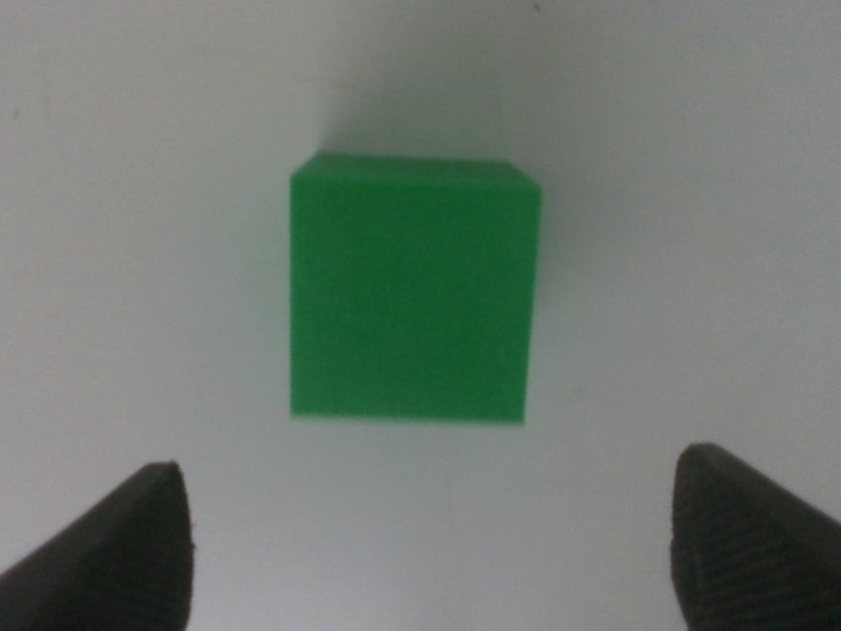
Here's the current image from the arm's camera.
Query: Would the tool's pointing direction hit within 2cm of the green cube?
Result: No.
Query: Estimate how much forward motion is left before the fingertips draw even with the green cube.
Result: 4.6cm.
